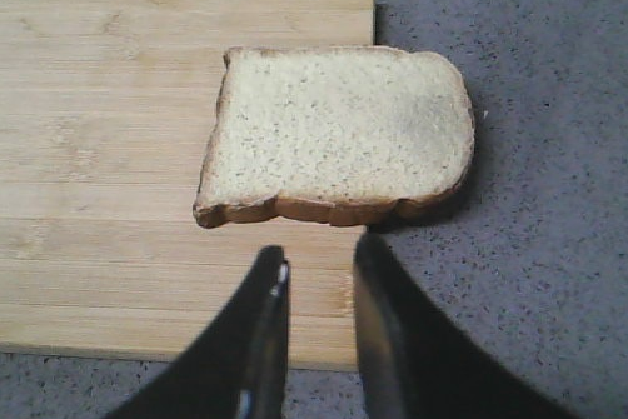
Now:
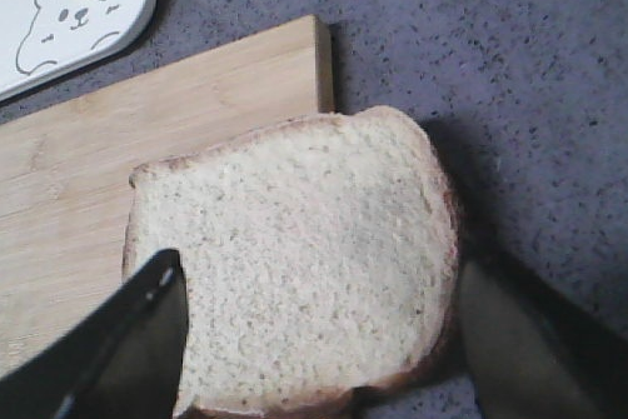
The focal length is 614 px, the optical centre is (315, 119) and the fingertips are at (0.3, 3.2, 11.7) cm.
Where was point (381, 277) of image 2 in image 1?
[423, 145]
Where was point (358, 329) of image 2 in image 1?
[404, 170]
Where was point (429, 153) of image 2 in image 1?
[462, 85]
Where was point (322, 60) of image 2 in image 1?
[374, 22]
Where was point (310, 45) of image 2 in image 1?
[369, 9]
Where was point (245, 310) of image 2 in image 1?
[322, 148]
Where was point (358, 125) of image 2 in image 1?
[414, 60]
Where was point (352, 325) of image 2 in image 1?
[400, 167]
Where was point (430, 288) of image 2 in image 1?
[454, 156]
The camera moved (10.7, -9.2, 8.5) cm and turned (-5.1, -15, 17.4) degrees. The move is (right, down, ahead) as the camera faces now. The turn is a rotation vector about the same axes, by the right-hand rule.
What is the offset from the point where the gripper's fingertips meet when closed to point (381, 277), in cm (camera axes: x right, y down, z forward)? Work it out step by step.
Match in image 1: (423, 145)
Lens distortion: small
With the camera's turn undone = (423, 145) rotated by (5.1, 15, -17.4) degrees = (594, 28)
Parallax in y = 28 - 277 = -249 px
Pixels from centre = 28 - 119 = -91 px
Depth = (focal length * move down - pixels from centre * move ahead) / parallax = (614 * (-9.2) - (-91) * 8.5) / (-249) = (-5648.8 - (-773.5)) / (-249) = -4875.3 / (-249) = 19.6 cm
Right of the camera = (x - centre x) * depth / focal length = (381 - 315) * 19.6 / 614 = 2.1 cm
Down from the camera = (y - centre y) * depth / focal length = (277 - 119) * 19.6 / 614 = 5.0 cm
Offset = (right, down, depth) - fingertips = (2.1, 5.0, 19.6) - (0.3, 3.2, 11.7) = (1.8, 1.8, 7.9) cm
Is that point where the fingertips would close? no
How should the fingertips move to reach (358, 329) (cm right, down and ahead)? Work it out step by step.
Match in image 1: (404, 170)
Lens distortion: small
With the camera's turn undone = (404, 170) rotated by (5.1, 15, -17.4) degrees = (580, 61)
Parallax in y = 61 - 329 = -268 px
Pixels from centre = 61 - 119 = -58 px
Depth = (focal length * move down - pixels from centre * move ahead) / parallax = (614 * (-9.2) - (-58) * 8.5) / (-268) = (-5648.8 - (-493)) / (-268) = -5155.8 / (-268) = 19.2 cm
Right of the camera = (x - centre x) * depth / focal length = (358 - 315) * 19.2 / 614 = 1.3 cm
Down from the camera = (y - centre y) * depth / focal length = (329 - 119) * 19.2 / 614 = 6.6 cm
Offset = (right, down, depth) - fingertips = (1.3, 6.6, 19.2) - (0.3, 3.2, 11.7) = (1.0, 3.4, 7.5) cm
Is that point where the fingertips would close? no
